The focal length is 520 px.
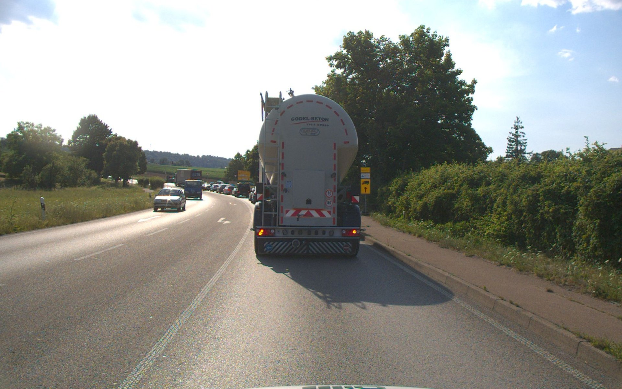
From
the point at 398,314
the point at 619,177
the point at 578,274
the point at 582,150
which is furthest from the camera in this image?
the point at 582,150

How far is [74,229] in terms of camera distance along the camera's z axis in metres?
18.7

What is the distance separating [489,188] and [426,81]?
66.1ft

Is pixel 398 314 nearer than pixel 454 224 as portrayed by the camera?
Yes

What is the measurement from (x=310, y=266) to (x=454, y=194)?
8.49 m

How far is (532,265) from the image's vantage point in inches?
382

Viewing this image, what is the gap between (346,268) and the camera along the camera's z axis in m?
11.1

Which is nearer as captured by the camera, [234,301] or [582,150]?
[234,301]

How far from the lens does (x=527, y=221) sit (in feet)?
40.5

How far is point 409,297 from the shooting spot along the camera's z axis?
25.7 ft

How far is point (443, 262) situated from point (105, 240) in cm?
992

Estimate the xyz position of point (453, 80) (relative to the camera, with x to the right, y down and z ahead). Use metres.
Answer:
(9.50, -7.31, 36.27)

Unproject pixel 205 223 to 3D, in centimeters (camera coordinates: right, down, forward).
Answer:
(-501, 137, 2368)

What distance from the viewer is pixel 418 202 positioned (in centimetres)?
2007

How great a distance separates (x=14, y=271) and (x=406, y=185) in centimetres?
1912

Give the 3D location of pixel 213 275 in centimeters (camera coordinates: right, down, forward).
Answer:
(-187, 146, 952)

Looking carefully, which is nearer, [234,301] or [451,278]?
[234,301]

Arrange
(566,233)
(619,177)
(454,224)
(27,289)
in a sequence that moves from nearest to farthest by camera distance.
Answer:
1. (27,289)
2. (619,177)
3. (566,233)
4. (454,224)

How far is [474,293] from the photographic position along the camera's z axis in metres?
7.88

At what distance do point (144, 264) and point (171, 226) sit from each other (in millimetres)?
11008

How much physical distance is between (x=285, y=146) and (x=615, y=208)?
22.4ft

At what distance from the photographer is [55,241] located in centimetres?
1473

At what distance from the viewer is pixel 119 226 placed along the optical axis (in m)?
21.0
